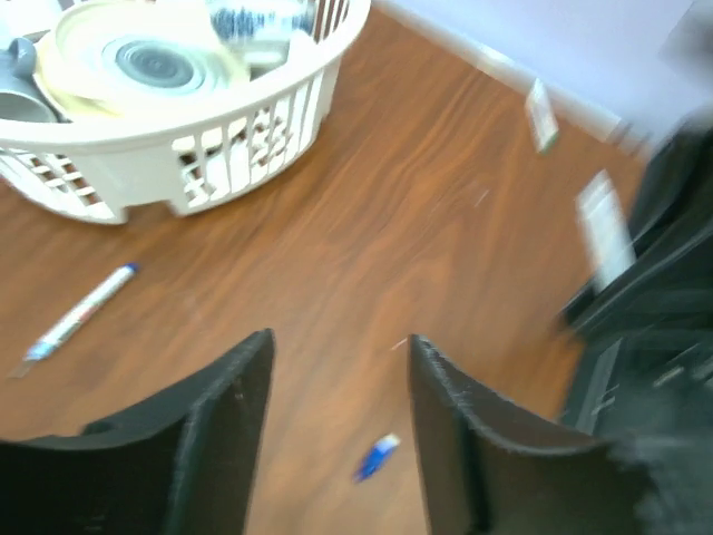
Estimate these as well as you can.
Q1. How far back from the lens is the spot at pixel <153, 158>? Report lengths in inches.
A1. It's roughly 13.1in from the lens.

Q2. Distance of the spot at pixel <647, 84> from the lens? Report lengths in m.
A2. Close to 0.590m.

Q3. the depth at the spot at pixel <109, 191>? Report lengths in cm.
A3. About 35.4cm from the camera.

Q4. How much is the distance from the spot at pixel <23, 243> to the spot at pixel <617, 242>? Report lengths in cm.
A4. My estimate is 48.3cm.

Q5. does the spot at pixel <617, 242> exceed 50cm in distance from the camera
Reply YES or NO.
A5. NO

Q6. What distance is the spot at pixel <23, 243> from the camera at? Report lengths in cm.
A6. Somewhere near 39.9cm.

